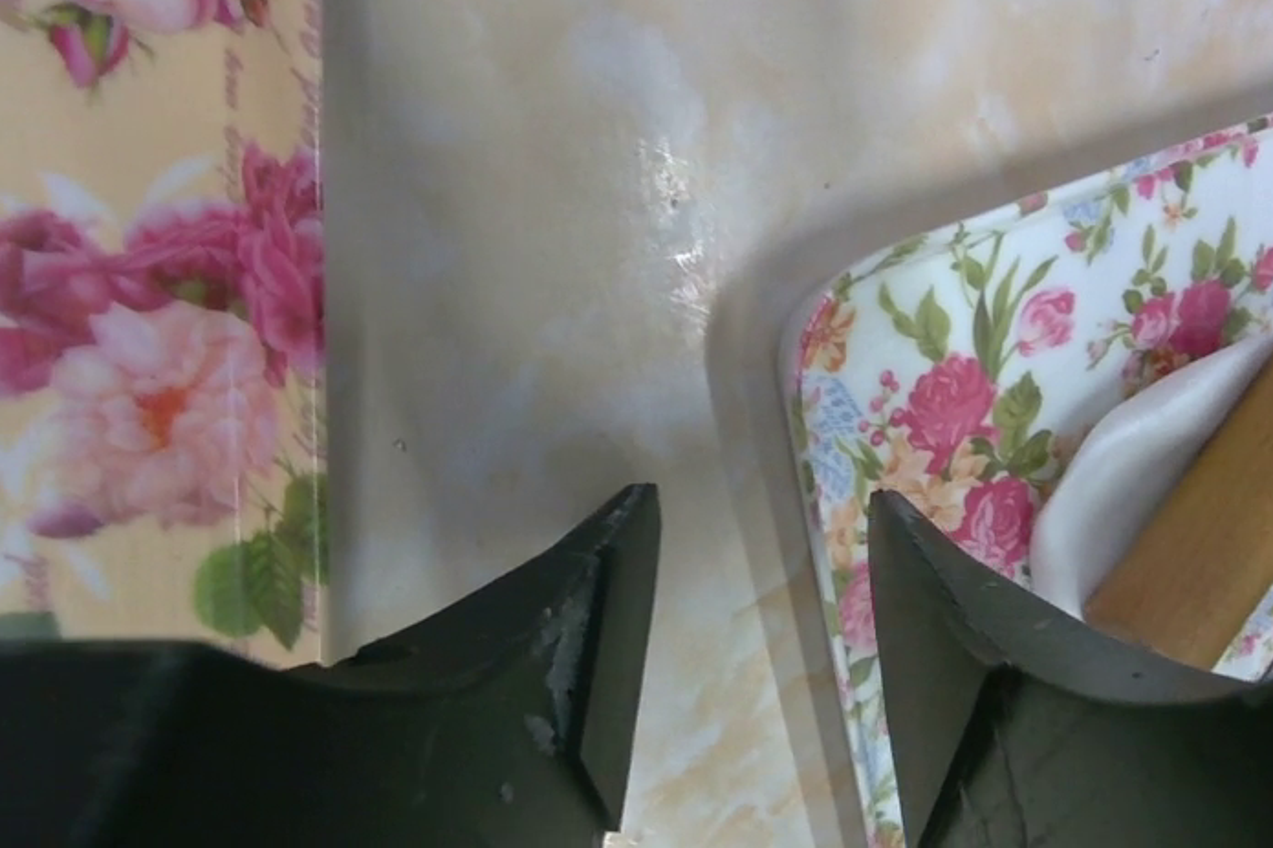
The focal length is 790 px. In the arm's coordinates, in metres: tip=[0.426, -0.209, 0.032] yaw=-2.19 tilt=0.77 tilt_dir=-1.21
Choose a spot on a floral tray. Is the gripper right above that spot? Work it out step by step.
Floral tray: at (984, 336)
Spot straight below the gripper: (724, 488)
Gap right in the picture ≈ 0.065 m
Gap up in the picture ≈ 0.026 m
Picture right, in the arm's axes = (cos(yaw), sin(yaw)) = (cos(-2.19), sin(-2.19)) = (-0.580, -0.814)
Picture up, in the arm's axes = (-sin(yaw), cos(yaw)) = (0.814, -0.580)
Move = gap right × picture right + gap up × picture up = 0.065 × (-0.580, -0.814) + 0.026 × (0.814, -0.580) = (-0.017, -0.068) m
Target = tip + move = (0.426, -0.209) + (-0.017, -0.068) = (0.409, -0.277) m
Length of the move = √((-0.017)² + (-0.068)²) = 0.070 m
Lined up (within 0.02 m)? 0.070 ≥ 0.02, so no
